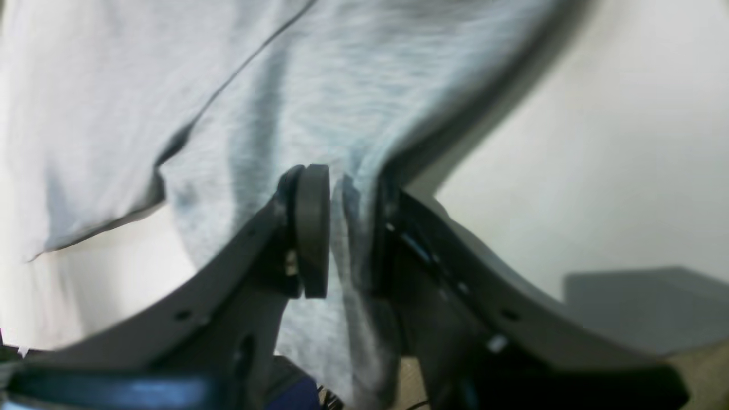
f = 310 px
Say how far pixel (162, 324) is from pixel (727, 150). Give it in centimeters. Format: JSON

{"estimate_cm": 12.7}

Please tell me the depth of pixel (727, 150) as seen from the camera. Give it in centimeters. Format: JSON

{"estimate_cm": 7.2}

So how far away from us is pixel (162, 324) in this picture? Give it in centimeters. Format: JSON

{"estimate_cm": 5.3}

